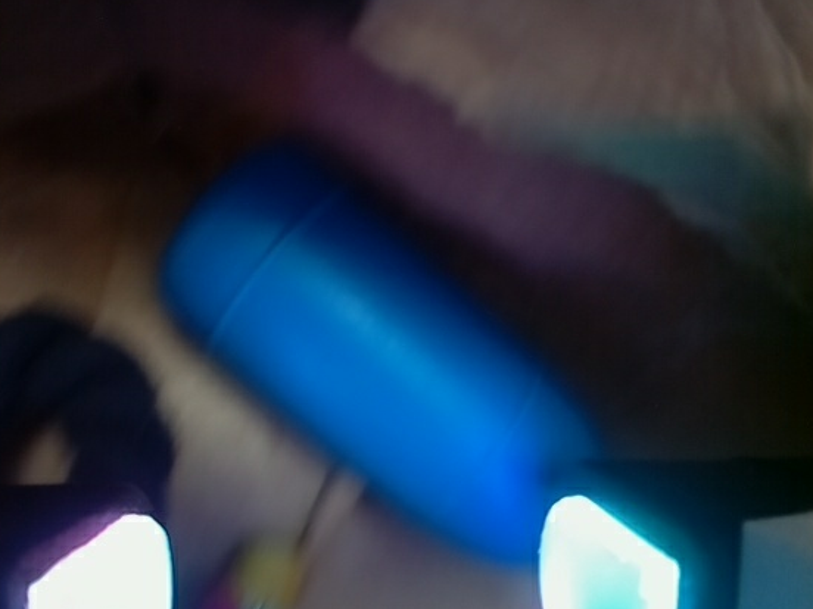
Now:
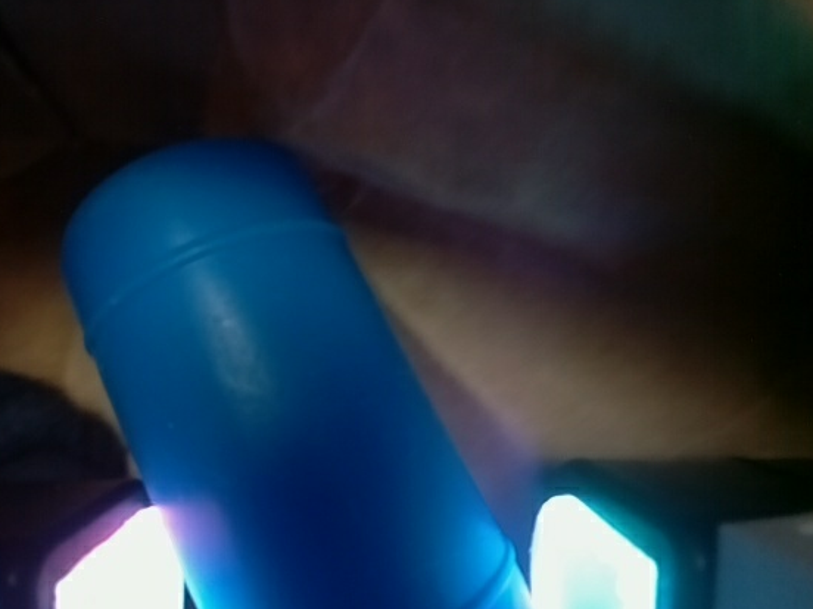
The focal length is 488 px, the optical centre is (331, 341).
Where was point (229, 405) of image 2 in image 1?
moved
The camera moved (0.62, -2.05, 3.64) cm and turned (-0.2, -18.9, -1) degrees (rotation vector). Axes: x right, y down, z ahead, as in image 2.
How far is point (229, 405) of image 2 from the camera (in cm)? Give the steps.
Same point in image 1: it moved, so can't triangulate
Depth ≈ 7.2 cm
